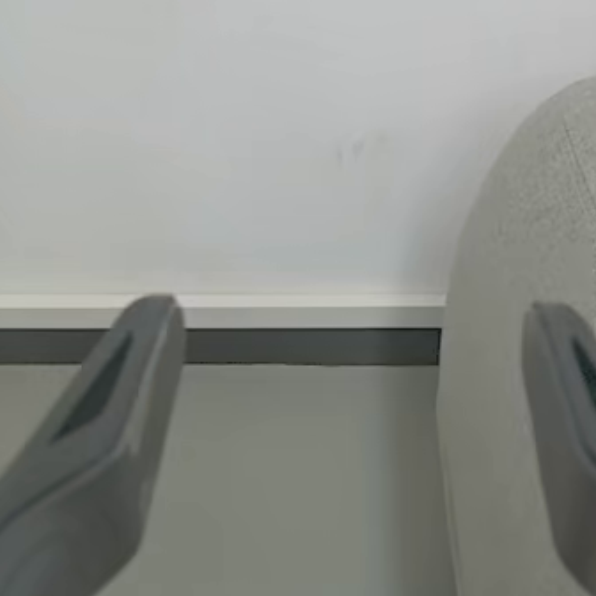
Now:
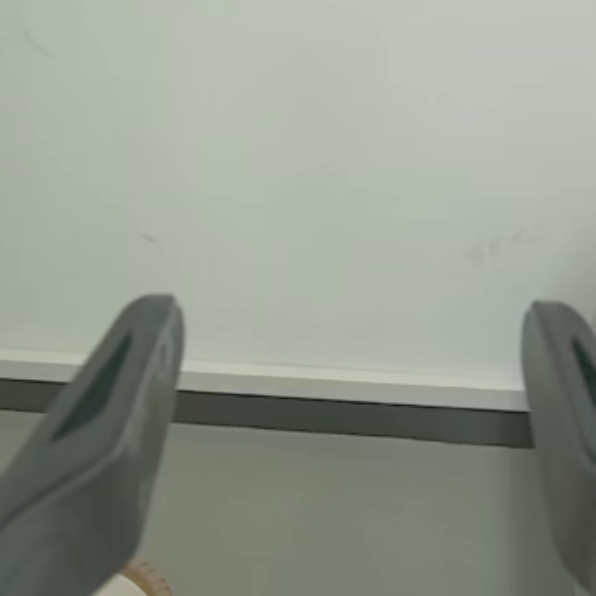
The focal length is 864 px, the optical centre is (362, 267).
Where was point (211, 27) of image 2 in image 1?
out of view
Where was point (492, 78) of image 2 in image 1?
out of view
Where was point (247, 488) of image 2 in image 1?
hidden
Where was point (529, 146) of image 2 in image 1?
[385, 28]
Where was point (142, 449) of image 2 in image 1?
on the gripper
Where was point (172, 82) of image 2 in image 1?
out of view
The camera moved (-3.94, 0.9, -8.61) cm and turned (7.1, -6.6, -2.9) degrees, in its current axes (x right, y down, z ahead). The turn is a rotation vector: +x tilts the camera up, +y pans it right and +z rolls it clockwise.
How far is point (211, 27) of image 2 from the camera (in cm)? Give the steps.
Same point in image 1: out of view, so can't triangulate
Estimated depth ≈ 61.6 cm
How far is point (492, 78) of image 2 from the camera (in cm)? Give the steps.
Same point in image 1: out of view, so can't triangulate
Estimated depth ≈ 61.2 cm
